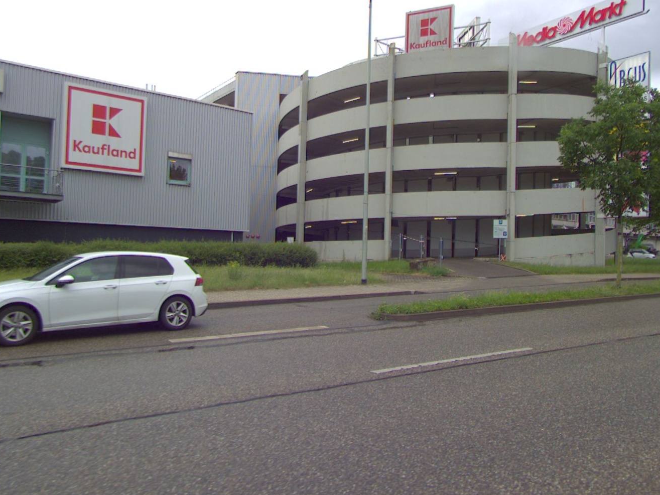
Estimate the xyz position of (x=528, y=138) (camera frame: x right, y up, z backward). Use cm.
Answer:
(1448, 770, -3727)

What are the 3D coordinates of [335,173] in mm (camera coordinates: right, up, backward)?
(333, 5008, -34913)

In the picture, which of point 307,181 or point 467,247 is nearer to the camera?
point 467,247

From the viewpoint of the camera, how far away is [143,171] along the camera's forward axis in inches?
1003

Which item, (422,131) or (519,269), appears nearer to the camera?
(519,269)

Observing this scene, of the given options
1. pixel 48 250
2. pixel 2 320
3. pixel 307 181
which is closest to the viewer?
pixel 2 320

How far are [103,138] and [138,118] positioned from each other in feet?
7.02

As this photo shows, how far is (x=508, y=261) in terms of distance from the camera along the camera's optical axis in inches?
1126

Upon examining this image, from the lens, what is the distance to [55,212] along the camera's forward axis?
2292 centimetres

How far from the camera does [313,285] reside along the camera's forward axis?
16.4 m

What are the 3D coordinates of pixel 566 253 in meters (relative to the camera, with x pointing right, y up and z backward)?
(14.93, -0.36, -32.63)

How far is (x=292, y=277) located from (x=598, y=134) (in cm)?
1056

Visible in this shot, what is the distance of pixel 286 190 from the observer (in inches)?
1691

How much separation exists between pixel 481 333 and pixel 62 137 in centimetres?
2190

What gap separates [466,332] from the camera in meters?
8.77

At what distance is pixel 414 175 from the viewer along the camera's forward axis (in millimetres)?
35814

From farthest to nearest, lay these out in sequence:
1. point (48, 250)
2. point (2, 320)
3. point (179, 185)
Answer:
point (179, 185) → point (48, 250) → point (2, 320)

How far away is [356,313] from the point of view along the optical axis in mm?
11185

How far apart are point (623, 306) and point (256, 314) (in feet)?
29.0

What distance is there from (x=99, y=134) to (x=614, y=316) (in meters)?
22.8

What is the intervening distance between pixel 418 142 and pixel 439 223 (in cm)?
654

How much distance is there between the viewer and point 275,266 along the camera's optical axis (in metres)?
19.7

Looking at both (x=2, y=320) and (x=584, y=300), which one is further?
(x=584, y=300)
